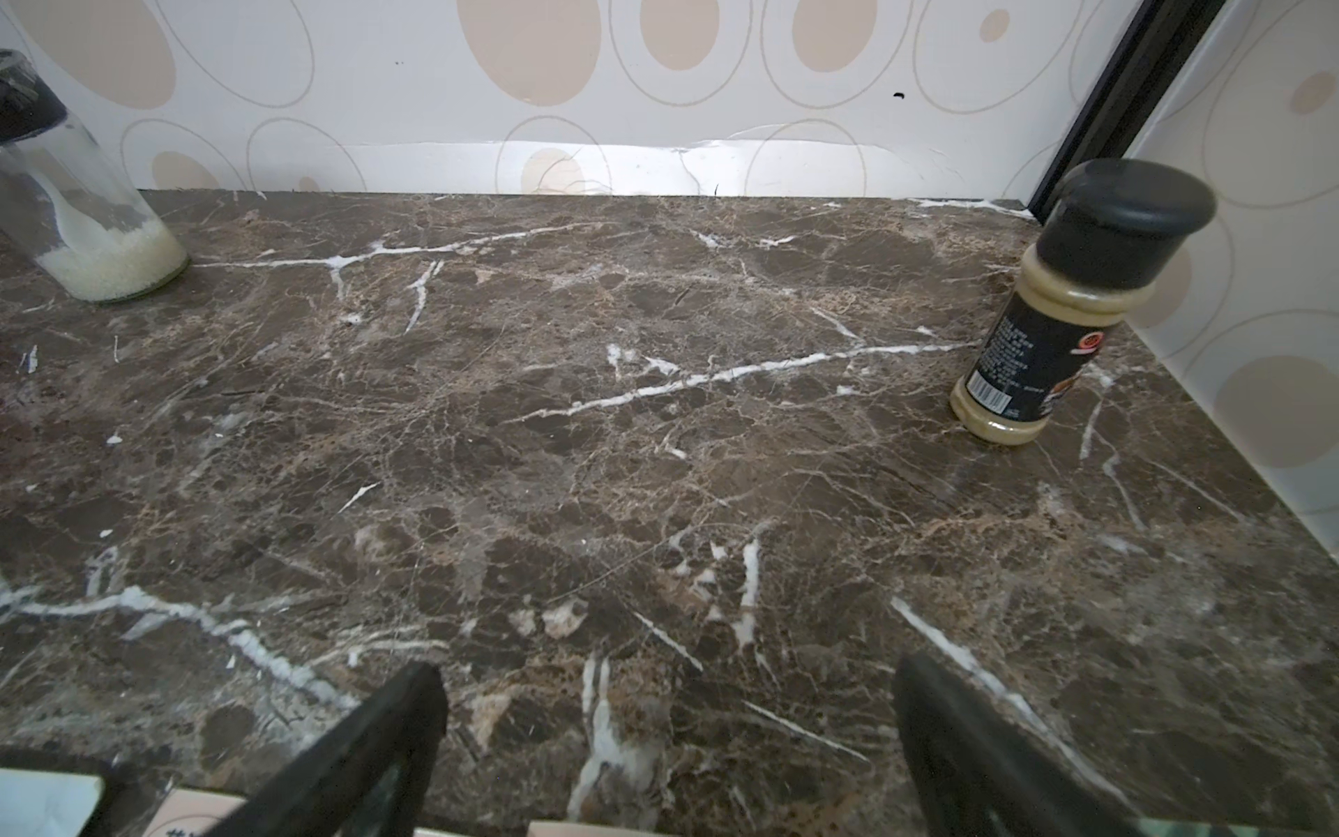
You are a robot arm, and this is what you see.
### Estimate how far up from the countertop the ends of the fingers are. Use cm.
7.2 centimeters

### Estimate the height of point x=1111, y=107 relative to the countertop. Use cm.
5.5 centimeters

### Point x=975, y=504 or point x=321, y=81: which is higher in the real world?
point x=321, y=81

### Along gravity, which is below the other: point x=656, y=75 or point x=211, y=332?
point x=211, y=332

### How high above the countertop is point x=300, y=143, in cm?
1.5 centimeters

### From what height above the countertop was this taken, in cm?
17.7 centimeters

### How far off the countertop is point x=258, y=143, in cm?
1.6 centimeters

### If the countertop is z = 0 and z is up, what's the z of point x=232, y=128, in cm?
2.7 centimeters

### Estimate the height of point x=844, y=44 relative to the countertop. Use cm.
8.1 centimeters

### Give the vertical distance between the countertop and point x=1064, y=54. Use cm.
7.7 centimeters

